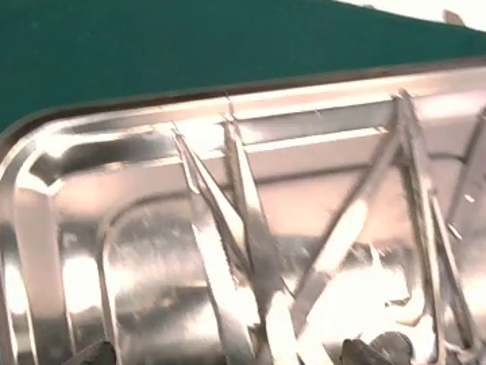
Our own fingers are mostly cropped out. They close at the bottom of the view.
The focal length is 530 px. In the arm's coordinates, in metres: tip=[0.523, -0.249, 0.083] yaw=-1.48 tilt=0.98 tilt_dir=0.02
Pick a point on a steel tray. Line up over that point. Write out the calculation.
Steel tray: at (92, 257)
Spot straight below the gripper: (217, 345)
Offset right in the picture ≈ -0.049 m
Offset up in the picture ≈ 0.033 m
Picture right, in the arm's axes = (cos(yaw), sin(yaw)) = (cos(-1.48), sin(-1.48)) = (0.091, -0.996)
Picture up, in the arm's axes = (-sin(yaw), cos(yaw)) = (0.996, 0.091)
Move = offset right × picture right + offset up × picture up = -0.049 × (0.091, -0.996) + 0.033 × (0.996, 0.091) = (0.028, 0.052) m
New position = tip + move = (0.523, -0.249) + (0.028, 0.052) = (0.551, -0.197) m
Length of the move = √(0.028² + 0.052²) = 0.059 m
Lined up before moving (within 0.02 m)? 0.059 ≥ 0.02, so no
